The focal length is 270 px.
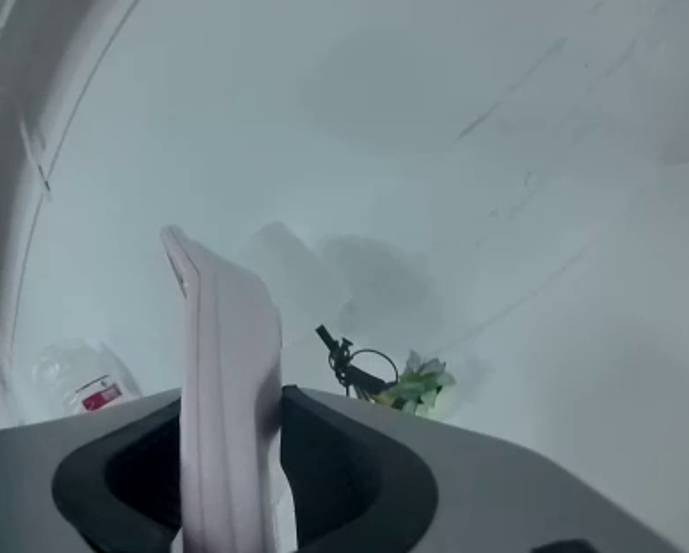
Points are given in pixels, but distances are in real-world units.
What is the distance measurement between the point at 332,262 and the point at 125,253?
66.8 centimetres

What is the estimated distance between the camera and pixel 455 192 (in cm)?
47.4

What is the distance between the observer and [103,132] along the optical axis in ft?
1.896

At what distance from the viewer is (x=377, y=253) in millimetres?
523

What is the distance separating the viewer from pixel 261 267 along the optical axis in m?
0.386

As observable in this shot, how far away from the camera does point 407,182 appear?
0.486 meters

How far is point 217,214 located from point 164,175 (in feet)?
0.716

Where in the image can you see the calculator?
(224, 400)

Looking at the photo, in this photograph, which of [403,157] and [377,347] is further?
[377,347]

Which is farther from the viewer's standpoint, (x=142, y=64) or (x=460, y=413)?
(x=142, y=64)

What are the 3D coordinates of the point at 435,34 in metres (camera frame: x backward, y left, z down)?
(-0.408, -0.207, -0.439)

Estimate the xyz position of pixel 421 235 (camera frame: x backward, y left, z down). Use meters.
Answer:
(-0.502, -0.142, -0.072)

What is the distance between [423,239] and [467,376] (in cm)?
24.2

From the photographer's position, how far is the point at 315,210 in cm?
52.8

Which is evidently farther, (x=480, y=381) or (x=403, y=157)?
(x=403, y=157)

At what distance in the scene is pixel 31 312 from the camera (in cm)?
92.6

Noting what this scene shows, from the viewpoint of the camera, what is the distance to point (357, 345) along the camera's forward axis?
565 millimetres

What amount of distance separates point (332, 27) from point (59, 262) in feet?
4.515
